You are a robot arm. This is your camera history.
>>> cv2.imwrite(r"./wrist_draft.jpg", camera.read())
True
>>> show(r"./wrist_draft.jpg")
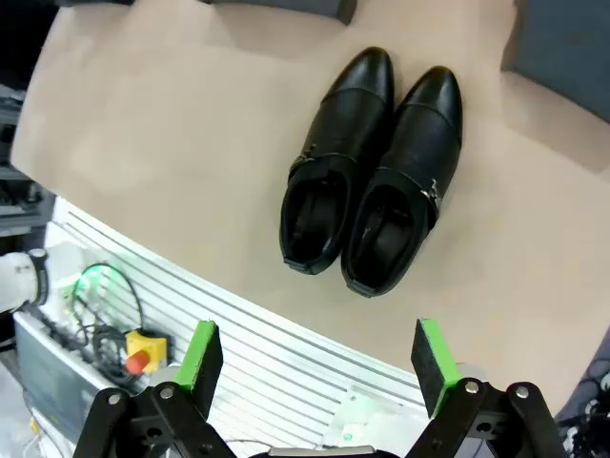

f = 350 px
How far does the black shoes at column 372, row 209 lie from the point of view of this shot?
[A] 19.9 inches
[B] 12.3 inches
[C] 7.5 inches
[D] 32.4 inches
B
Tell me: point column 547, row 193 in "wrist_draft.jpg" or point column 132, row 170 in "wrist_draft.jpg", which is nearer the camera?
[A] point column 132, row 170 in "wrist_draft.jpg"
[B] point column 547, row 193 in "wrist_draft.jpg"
B
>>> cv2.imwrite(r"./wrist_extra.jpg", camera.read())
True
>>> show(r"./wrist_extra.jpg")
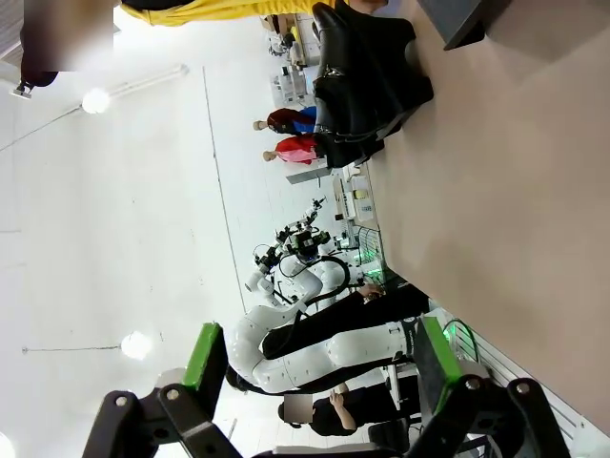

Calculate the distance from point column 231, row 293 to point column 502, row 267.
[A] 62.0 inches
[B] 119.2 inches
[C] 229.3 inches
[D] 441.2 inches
C
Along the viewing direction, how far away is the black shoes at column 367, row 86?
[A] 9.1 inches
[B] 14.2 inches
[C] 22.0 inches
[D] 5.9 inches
C
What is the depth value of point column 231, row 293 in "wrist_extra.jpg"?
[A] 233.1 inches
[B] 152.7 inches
A
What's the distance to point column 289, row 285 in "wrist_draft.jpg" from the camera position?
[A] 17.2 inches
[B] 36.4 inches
A
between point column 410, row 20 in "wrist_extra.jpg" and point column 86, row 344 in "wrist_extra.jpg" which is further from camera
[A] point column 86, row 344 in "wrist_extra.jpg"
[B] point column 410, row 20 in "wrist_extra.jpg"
A
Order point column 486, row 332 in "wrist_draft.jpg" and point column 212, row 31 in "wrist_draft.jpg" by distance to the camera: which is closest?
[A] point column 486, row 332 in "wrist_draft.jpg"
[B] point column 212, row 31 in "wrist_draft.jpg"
A
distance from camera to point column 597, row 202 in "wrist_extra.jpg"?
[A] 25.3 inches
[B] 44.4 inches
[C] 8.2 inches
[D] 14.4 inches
C
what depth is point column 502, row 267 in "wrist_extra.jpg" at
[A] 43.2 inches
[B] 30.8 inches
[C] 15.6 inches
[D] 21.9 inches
C
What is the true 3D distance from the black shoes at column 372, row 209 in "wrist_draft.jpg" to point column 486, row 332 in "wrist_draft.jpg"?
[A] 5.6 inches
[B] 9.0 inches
B
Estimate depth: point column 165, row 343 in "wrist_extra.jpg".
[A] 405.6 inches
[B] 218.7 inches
B
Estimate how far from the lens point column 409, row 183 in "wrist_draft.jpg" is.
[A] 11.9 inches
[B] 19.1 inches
A
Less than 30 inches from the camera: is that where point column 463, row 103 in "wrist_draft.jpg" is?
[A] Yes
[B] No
A
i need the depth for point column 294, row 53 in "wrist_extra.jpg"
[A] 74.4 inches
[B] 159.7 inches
B
